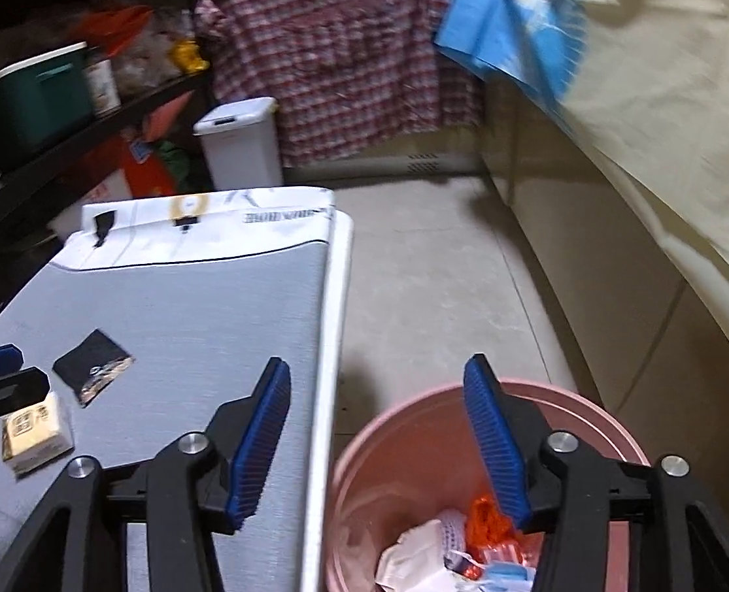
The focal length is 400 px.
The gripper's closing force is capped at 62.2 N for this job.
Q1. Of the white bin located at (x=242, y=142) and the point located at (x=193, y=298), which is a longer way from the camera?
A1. white bin

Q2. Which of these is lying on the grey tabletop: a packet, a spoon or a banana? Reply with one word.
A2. Packet

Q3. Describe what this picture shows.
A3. A black gripper with blue ridged pads is held over a grey-covered table and a pink bin, with a tiled floor, a plaid cloth and cluttered shelves behind.

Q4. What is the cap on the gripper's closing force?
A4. 62.2 N

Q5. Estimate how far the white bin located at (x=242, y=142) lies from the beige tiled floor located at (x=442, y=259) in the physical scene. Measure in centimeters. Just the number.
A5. 59.5

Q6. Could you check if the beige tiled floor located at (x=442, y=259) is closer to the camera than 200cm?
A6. Yes.

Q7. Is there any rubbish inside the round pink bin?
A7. Yes, there is some rubbish in the bottom of it.

